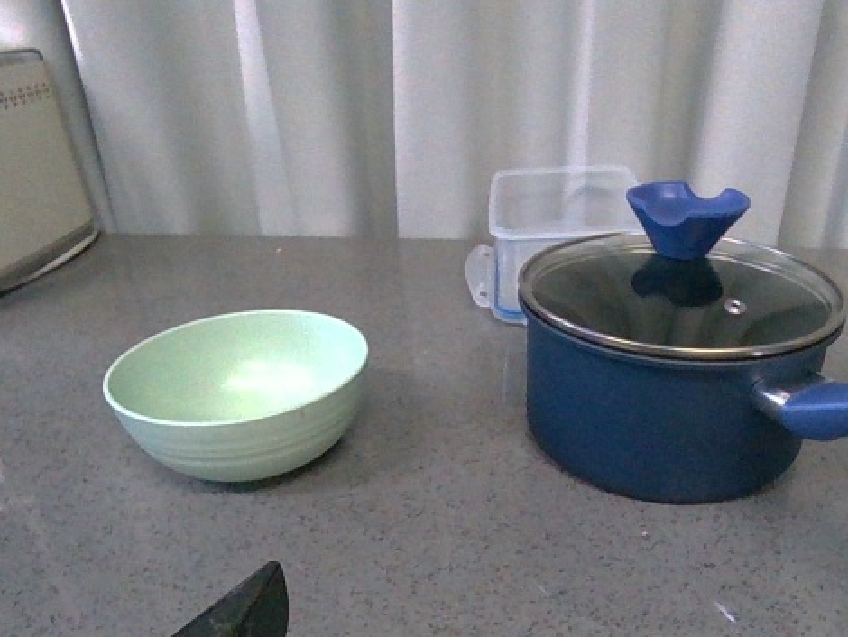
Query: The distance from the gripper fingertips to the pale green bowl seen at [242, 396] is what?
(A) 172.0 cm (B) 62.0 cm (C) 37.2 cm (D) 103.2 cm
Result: (C)
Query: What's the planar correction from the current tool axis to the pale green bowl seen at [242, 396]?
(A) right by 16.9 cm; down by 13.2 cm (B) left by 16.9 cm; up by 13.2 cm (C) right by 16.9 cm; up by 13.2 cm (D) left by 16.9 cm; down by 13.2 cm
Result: (D)
